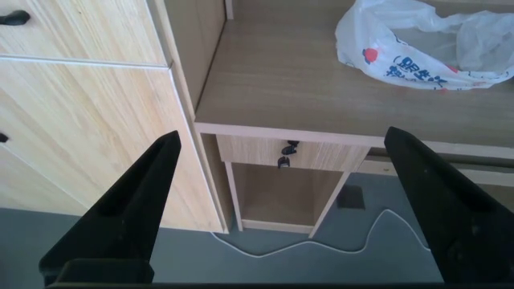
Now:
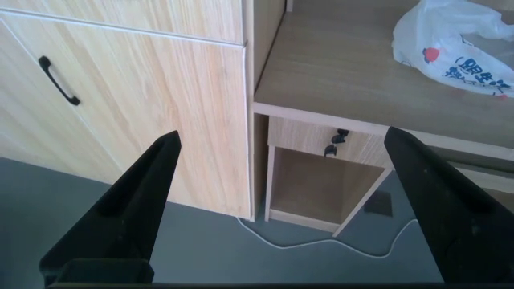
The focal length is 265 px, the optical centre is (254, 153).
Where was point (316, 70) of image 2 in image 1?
[260, 80]
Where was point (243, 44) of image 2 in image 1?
[168, 65]
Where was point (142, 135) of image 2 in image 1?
[88, 164]
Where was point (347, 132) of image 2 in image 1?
[297, 143]
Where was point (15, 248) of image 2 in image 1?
out of view
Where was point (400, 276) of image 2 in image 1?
[377, 268]
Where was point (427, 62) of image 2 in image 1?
[368, 62]
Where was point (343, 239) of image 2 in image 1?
[319, 239]
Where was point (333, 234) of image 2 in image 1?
[309, 236]
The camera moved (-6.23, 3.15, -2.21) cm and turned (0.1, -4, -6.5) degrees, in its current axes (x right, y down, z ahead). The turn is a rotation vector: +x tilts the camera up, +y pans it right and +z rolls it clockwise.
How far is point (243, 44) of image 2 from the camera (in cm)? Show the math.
Same point in image 1: (168, 65)
Lens distortion: small
Corrected for the turn = (168, 65) rotated by (-0.1, 4, 6.5) degrees = (198, 59)
Parallax in x = 198 − 243 = -45 px
Pixels from centre = 198 − 254 = -56 px
Depth = (focal length × move right − pixels from centre × move ahead) / parallax = (265 × (-6.23) − (-56) × (-2.21)) / (-45) = (-1650.95 − 123.76) / (-45) = -1774.71 / (-45) = 39.4 cm
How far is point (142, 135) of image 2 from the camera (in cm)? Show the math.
Same point in image 1: (88, 164)
Lens distortion: small
Corrected for the turn = (88, 164) rotated by (-0.1, 4, 6.5) degrees = (112, 147)
Parallax in x = 112 − 142 = -30 px
Pixels from centre = 112 − 254 = -142 px
Depth = (focal length × move right − pixels from centre × move ahead) / parallax = (265 × (-6.23) − (-142) × (-2.21)) / (-30) = (-1650.95 − 313.82) / (-30) = -1964.77 / (-30) = 65.5 cm
